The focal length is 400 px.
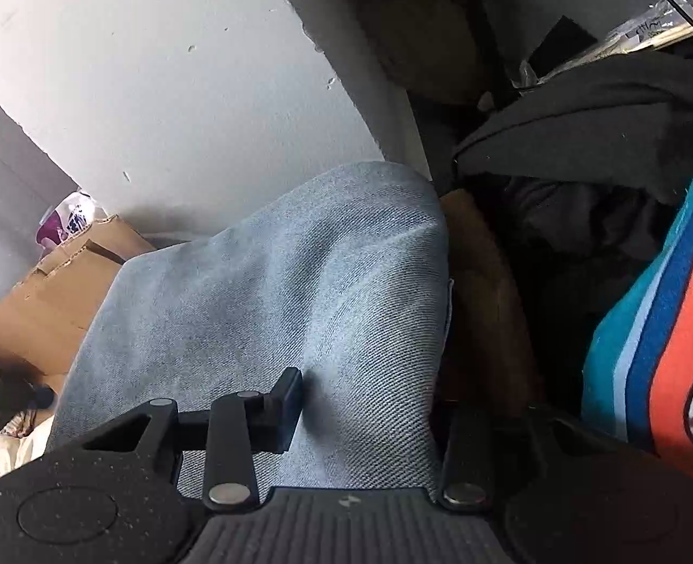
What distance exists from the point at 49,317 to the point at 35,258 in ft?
0.439

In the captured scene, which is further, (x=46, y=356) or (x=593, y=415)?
(x=46, y=356)

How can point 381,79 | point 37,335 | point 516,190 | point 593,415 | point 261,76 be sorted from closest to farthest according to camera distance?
1. point 593,415
2. point 516,190
3. point 261,76
4. point 381,79
5. point 37,335

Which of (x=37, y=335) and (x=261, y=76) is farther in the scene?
(x=37, y=335)

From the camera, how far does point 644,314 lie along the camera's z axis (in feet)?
0.268

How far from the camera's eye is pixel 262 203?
31.2 centimetres

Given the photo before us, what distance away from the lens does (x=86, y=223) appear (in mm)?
395

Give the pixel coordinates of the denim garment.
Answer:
(302, 294)

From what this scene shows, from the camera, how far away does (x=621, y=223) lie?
156 mm

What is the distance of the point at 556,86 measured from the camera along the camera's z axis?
15.7cm

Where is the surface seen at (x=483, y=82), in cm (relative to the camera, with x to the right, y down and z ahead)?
(16.6, -24.3, 42.5)

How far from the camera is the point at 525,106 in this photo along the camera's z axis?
17.1cm

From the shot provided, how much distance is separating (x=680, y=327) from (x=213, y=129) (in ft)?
0.923

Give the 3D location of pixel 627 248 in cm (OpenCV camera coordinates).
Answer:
(13.2, -1.6, 15.5)

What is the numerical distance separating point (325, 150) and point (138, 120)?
141 mm

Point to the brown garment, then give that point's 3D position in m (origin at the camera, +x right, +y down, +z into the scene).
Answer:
(485, 305), at (0.066, 0.011, 0.183)

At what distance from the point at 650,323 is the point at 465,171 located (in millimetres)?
153

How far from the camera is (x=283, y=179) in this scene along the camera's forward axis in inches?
11.58

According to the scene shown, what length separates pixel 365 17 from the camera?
440 mm
